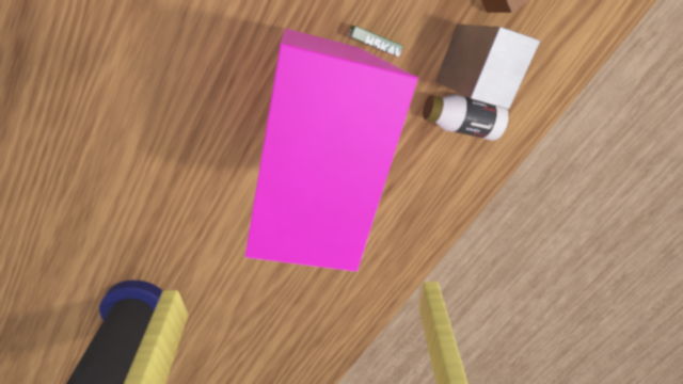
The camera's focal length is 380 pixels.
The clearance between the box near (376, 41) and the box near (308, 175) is 0.007 metres.
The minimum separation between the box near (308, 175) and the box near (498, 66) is 0.106 metres.
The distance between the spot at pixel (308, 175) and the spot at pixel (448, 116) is 0.261 metres.
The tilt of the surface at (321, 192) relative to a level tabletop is 0°.
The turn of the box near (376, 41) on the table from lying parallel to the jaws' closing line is 22°.
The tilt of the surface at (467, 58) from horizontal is 90°.
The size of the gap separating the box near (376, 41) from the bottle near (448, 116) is 0.064 metres.
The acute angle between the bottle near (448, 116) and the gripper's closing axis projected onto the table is 15°.
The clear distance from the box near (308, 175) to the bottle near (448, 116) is 0.099 metres.
